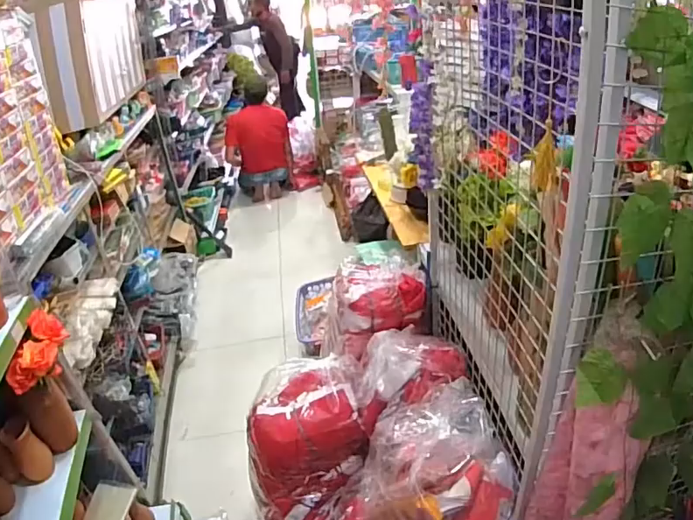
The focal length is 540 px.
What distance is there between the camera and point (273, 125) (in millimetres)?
3539

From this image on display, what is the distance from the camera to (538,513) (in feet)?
2.979

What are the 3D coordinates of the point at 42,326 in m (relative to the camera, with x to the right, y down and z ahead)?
(-0.746, 0.138, 1.153)

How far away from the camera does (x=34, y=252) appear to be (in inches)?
50.77

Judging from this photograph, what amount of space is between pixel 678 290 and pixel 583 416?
0.243m

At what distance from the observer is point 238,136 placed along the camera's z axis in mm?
3754

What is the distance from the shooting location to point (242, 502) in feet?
6.064

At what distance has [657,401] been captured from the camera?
0.689 metres

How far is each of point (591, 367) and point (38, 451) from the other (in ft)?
4.176

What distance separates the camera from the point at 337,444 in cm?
147.0

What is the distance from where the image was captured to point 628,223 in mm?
590

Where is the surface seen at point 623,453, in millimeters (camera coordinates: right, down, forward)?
(426, 291, 706)

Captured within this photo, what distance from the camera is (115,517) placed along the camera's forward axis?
4.558 ft

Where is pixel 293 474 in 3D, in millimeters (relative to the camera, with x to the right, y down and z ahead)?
(-161, 612, 1456)
